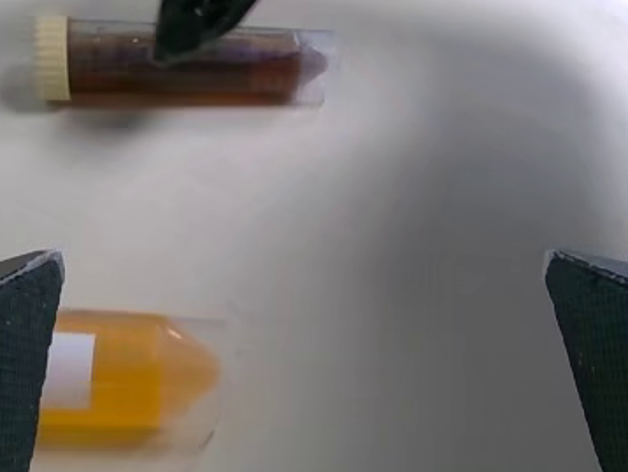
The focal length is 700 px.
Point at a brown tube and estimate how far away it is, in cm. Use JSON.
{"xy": [93, 64], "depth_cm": 26.3}
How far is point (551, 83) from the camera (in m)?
0.316
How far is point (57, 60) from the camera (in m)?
0.259
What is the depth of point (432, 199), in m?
0.246
